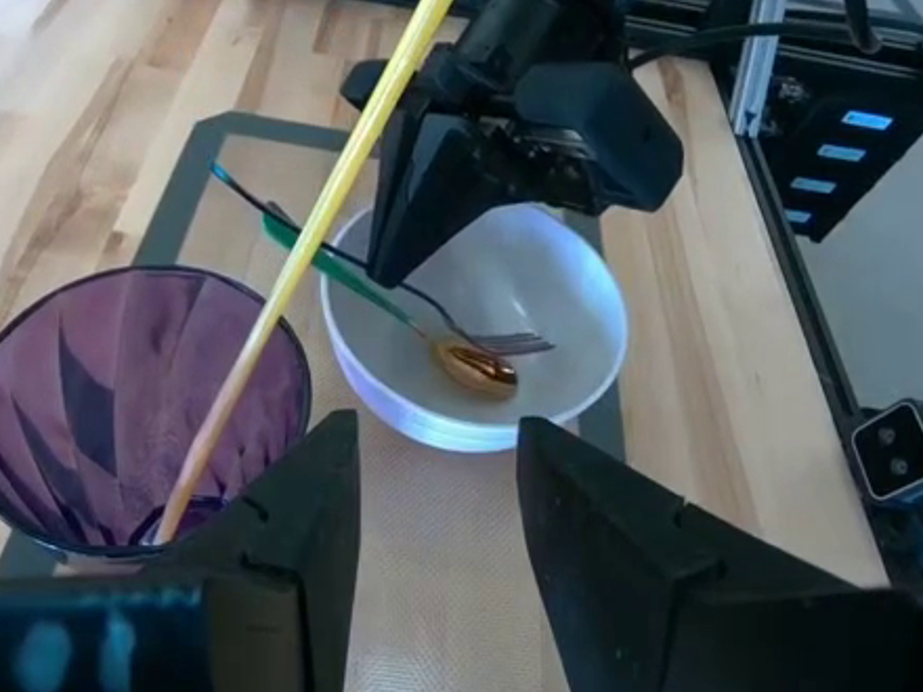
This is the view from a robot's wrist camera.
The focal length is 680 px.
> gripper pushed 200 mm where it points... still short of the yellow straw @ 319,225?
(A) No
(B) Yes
A
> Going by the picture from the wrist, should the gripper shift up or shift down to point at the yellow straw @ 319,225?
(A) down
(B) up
B
